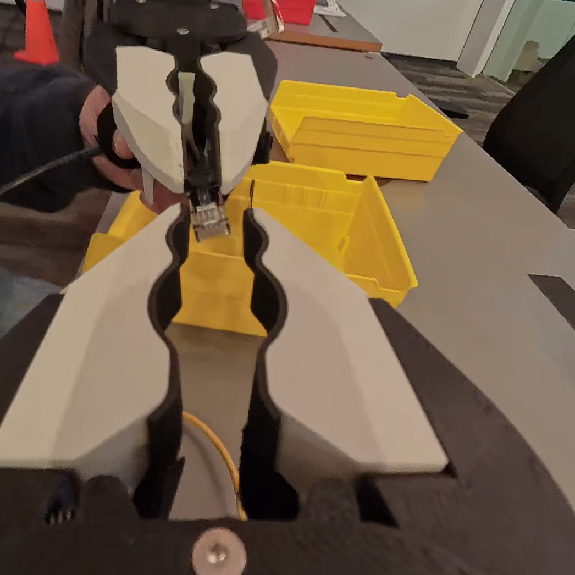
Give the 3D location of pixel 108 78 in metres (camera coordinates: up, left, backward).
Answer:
(0.089, 0.076, -0.172)

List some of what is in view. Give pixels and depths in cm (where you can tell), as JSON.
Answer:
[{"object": "yellow cable", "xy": [229, 459]}, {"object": "grey tabletop", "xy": [488, 239], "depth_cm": 71.9}]

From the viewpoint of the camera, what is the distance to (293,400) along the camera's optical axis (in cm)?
7.5

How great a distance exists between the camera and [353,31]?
1.826 metres

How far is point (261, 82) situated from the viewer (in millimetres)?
200

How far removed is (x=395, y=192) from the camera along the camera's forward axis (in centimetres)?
80.1

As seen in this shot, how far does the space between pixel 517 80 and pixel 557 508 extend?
5.872 metres

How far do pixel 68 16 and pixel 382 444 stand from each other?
2.481 meters

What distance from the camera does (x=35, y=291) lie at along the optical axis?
457 millimetres

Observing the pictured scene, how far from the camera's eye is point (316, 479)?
73 millimetres

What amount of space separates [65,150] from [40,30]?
11.167ft

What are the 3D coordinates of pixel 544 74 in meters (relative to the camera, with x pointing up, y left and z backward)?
(0.614, -0.712, -1.353)

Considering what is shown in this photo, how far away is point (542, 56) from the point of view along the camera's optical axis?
5067 millimetres

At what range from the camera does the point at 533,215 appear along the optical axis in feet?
2.706
